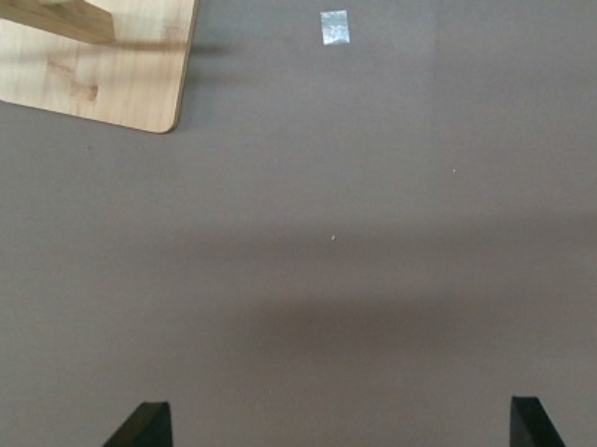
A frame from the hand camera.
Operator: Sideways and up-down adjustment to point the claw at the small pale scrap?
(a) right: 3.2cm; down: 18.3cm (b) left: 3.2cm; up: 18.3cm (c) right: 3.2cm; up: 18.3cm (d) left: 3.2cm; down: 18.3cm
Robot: (b) left: 3.2cm; up: 18.3cm
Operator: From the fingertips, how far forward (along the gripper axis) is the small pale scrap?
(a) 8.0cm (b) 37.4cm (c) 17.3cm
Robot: (b) 37.4cm
